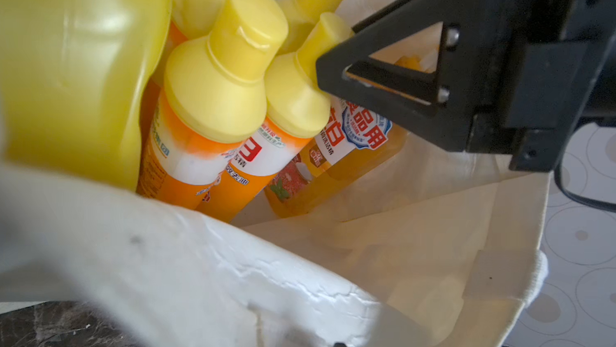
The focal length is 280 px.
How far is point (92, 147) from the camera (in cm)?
11.5
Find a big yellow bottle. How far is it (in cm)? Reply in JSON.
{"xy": [210, 111], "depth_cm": 12.9}
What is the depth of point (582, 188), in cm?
52.2
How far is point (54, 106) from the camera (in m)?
0.099
